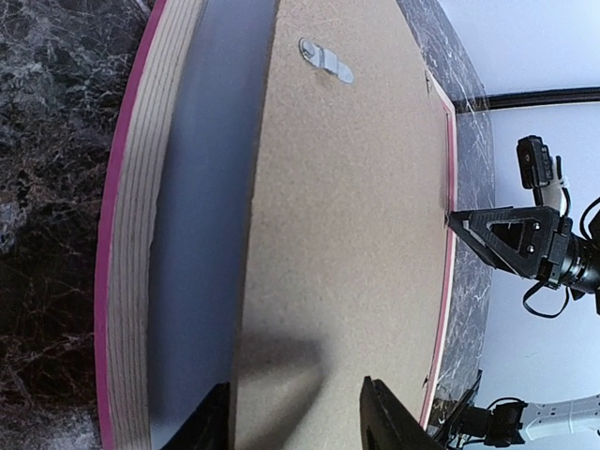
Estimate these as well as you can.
Range to the spot at (465, 301)?
448 mm

is the board at pixel (347, 234) further away than 300 mm from cam
no

Depth estimate for the spot at (82, 277), please.
93 mm

What is the Euclidean distance between the spot at (213, 193) and the board at pixel (347, 234)?
57 mm

